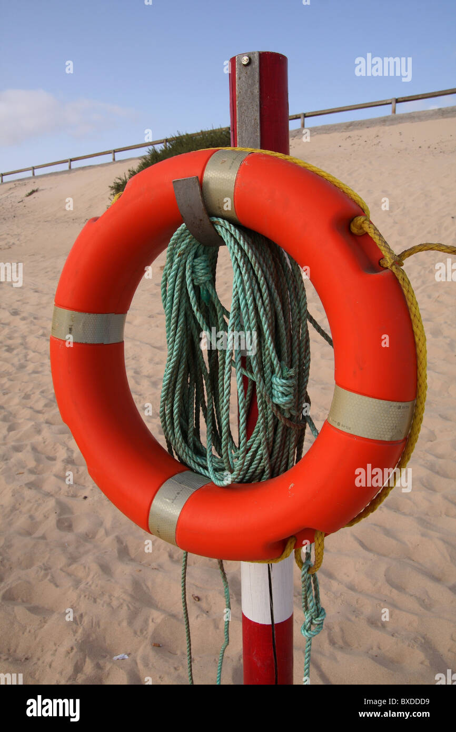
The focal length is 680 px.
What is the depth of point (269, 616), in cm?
142.8
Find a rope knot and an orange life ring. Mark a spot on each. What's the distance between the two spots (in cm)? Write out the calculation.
Rope knot: pixel (284, 387), depth ≈ 132.2 cm
Orange life ring: pixel (352, 334), depth ≈ 120.3 cm
Offset across the image ≈ 14.7 cm
Depth offset = 132.2 - 120.3 = 11.9 cm
Distance = √(offset across the image² + depth offset²) = √(14.7² + 11.9²) = 18.9 cm
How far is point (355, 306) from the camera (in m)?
1.20
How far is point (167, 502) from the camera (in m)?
1.37
